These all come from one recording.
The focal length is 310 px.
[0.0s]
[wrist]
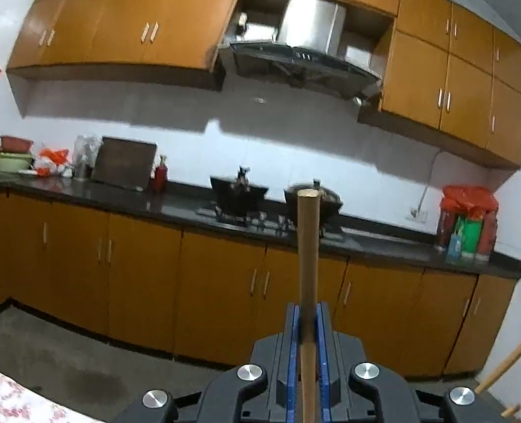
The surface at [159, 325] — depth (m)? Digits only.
1.38
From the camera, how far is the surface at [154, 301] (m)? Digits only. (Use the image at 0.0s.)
1.37
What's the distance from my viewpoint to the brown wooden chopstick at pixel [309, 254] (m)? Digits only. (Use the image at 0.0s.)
0.10
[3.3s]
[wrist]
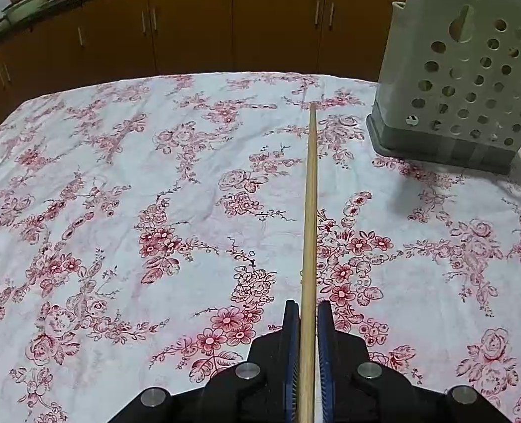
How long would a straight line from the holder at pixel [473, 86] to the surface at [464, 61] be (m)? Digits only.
0.02
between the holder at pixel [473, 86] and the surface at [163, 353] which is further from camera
holder at pixel [473, 86]
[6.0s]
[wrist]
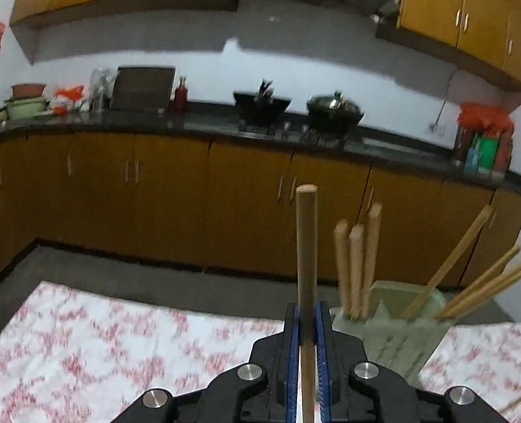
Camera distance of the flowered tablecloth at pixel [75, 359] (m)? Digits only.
0.31
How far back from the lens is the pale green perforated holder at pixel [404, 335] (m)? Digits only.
0.26
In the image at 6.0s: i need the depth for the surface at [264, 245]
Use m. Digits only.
1.55
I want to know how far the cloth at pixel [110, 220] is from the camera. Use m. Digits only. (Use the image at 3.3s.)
0.17
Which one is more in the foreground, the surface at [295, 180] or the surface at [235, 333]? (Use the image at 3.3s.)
surface at [235, 333]
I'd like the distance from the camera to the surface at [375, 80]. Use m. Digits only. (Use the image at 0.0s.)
1.41
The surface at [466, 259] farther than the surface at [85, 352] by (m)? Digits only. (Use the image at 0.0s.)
0.27
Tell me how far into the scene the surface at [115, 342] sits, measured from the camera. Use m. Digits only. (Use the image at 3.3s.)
0.12
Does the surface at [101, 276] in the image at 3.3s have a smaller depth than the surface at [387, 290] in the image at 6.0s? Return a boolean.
true
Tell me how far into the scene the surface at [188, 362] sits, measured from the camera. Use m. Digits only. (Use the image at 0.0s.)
1.45
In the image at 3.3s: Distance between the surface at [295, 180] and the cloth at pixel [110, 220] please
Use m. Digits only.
0.12
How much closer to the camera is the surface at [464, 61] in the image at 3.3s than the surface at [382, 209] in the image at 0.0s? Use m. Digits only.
1.75
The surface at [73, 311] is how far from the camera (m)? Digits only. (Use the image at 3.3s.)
0.13
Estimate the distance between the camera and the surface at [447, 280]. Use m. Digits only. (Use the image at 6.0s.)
1.60
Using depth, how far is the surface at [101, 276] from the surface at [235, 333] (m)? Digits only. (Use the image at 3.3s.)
0.08
